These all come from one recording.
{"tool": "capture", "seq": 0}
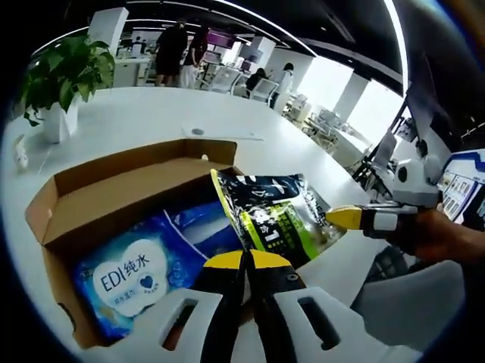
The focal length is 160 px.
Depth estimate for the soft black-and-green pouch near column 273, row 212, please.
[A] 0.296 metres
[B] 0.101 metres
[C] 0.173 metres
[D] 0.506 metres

[C] 0.173 metres

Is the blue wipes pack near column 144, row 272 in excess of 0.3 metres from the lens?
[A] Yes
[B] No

[B] No

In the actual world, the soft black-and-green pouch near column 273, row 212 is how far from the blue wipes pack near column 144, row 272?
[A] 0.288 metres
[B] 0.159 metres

[B] 0.159 metres

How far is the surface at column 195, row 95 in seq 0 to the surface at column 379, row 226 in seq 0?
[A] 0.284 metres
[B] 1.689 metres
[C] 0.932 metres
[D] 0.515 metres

[C] 0.932 metres

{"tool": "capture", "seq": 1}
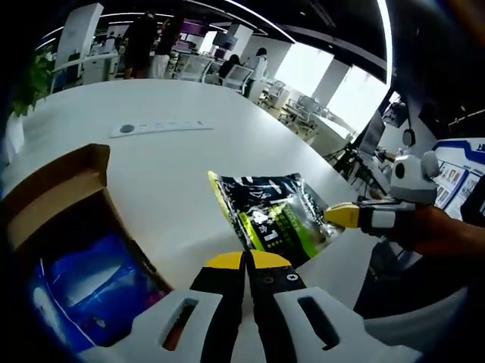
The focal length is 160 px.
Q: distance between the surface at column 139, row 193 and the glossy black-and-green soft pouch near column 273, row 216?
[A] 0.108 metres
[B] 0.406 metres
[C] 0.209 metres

[C] 0.209 metres

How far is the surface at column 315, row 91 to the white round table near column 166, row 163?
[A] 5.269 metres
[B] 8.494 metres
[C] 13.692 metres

[A] 5.269 metres

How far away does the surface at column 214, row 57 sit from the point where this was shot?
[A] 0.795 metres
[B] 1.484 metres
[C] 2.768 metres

[C] 2.768 metres

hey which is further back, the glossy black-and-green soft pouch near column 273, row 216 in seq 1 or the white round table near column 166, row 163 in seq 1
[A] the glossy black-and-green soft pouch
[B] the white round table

[B] the white round table

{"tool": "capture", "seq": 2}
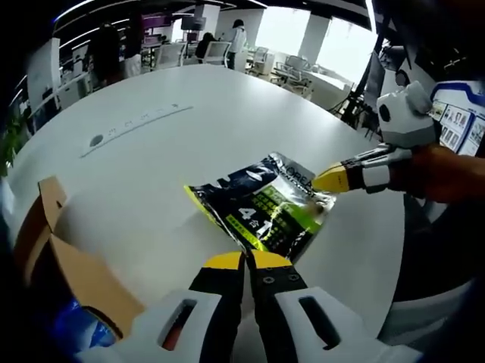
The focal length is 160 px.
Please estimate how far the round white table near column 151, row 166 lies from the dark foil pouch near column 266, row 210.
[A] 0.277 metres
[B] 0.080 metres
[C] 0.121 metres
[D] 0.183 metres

[D] 0.183 metres

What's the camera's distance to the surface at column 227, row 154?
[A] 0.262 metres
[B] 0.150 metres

[A] 0.262 metres

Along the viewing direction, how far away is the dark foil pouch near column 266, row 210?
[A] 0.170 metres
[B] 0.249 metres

[A] 0.170 metres

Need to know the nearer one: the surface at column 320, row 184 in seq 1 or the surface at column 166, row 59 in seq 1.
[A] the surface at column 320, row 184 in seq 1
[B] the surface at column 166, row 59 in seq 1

[A] the surface at column 320, row 184 in seq 1

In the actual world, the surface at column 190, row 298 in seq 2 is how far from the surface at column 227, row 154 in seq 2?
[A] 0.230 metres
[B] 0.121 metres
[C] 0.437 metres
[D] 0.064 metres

[A] 0.230 metres

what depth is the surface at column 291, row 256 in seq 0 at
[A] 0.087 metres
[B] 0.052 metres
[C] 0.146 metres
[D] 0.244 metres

[C] 0.146 metres

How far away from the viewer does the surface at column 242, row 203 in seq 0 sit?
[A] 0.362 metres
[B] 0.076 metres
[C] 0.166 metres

[C] 0.166 metres

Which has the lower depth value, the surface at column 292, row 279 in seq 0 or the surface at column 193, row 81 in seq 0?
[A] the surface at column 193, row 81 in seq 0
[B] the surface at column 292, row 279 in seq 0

[B] the surface at column 292, row 279 in seq 0

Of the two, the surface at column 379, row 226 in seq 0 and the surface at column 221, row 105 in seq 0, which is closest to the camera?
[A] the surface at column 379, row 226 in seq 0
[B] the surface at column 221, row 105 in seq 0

[A] the surface at column 379, row 226 in seq 0

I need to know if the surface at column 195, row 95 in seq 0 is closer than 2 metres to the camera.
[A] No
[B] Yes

[B] Yes

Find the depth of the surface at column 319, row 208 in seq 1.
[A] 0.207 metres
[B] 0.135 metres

[A] 0.207 metres

